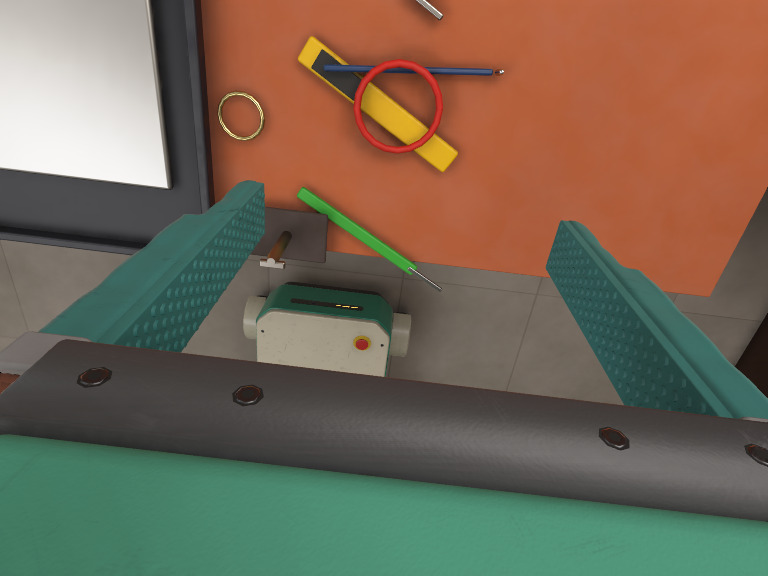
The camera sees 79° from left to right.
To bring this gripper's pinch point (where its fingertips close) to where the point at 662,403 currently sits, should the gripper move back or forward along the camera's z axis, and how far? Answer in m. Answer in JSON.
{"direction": "back", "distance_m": 0.089}

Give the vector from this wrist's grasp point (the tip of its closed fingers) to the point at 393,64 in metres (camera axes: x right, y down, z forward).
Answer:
(-0.003, -0.177, 0.216)

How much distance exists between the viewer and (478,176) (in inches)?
19.27

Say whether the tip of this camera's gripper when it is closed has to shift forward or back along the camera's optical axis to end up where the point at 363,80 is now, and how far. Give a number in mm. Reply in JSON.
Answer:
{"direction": "forward", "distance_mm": 224}

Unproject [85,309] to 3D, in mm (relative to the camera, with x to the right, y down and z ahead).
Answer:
(-68, 5, 105)

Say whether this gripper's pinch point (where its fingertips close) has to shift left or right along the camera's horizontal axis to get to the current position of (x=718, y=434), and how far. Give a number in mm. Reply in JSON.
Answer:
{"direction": "right", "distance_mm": 45}

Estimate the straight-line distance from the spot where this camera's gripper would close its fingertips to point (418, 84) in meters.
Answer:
0.30

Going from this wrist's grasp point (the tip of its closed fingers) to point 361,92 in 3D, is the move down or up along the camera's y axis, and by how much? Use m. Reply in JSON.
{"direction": "up", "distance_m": 0.157}

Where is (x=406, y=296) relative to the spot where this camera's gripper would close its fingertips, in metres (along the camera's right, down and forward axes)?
(0.057, 0.053, 1.189)

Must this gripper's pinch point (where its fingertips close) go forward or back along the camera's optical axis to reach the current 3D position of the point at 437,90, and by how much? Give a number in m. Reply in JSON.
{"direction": "forward", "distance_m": 0.229}

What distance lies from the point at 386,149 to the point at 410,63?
8.1 centimetres

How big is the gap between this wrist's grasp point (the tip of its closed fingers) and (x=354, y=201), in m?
0.31

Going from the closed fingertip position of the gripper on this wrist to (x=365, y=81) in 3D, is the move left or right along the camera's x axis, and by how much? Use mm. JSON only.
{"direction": "left", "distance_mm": 29}

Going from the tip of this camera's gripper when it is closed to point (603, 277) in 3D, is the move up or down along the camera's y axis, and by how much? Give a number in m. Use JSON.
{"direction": "down", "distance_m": 0.024}

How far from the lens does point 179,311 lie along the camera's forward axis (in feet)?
0.42

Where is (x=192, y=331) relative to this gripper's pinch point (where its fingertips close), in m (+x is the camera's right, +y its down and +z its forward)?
(-0.069, 0.041, -0.067)

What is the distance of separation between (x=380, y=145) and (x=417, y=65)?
3.16 inches

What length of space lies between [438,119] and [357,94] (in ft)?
0.27

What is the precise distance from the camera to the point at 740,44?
0.42 m

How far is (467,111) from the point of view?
0.46 meters
